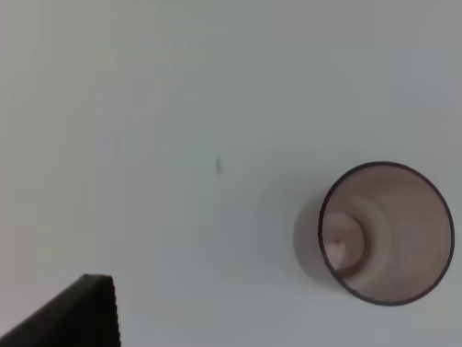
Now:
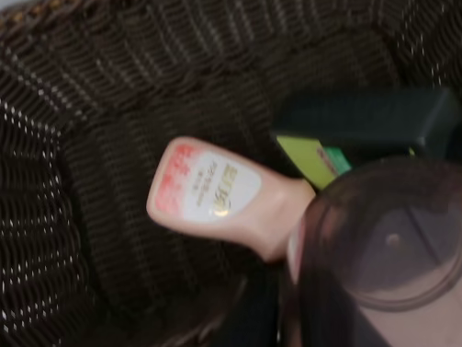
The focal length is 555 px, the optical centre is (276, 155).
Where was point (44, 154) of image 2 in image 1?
out of view
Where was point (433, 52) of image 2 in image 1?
out of view
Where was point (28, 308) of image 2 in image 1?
out of view
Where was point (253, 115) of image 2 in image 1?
out of view
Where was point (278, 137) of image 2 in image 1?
out of view
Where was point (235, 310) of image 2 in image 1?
on the gripper
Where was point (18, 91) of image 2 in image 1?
out of view
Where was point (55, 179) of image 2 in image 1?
out of view
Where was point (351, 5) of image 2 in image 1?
out of view
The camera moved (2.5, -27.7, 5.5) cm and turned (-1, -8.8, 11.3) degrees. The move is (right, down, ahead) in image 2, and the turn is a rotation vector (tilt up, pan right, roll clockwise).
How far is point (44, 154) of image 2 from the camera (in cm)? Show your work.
Same point in image 1: out of view, so can't triangulate
Estimated depth ≈ 33.9 cm
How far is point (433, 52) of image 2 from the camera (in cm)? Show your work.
Same point in image 1: out of view, so can't triangulate
Estimated depth ≈ 32.3 cm
